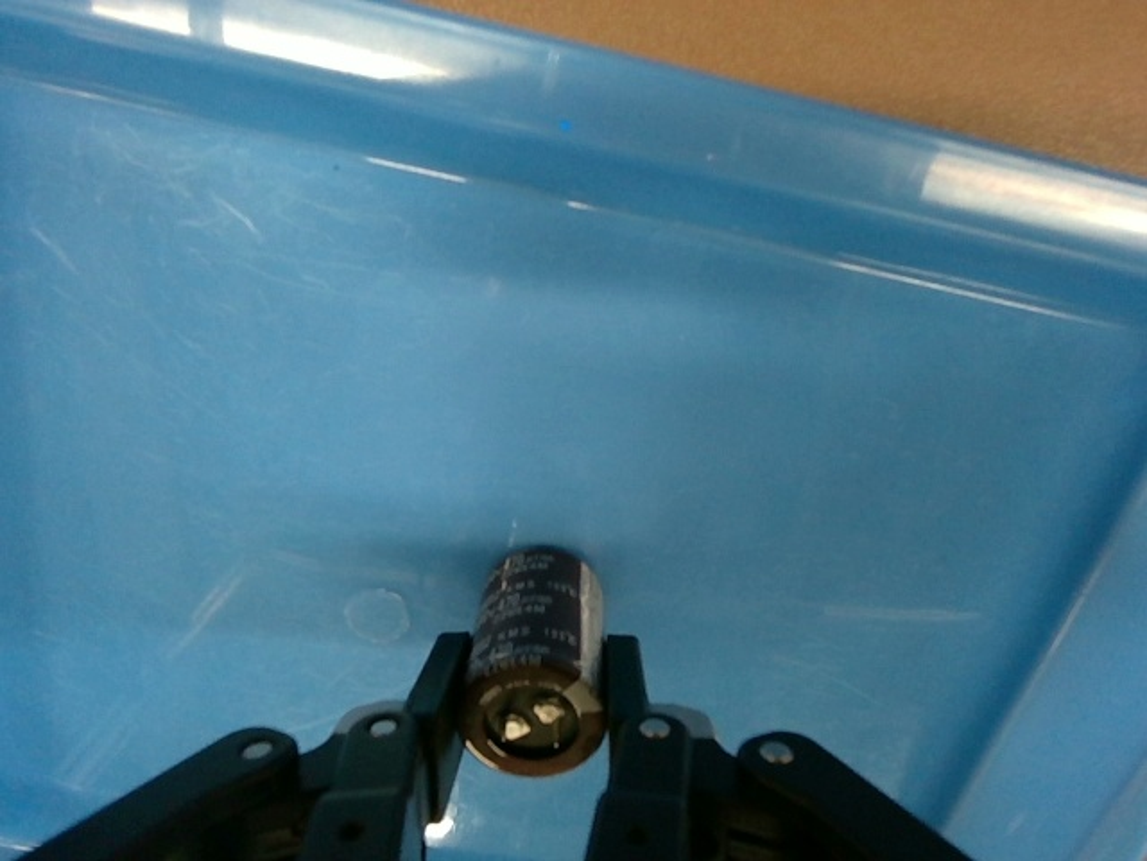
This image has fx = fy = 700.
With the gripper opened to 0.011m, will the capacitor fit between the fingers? no
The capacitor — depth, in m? 0.132
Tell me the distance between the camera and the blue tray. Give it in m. 0.145
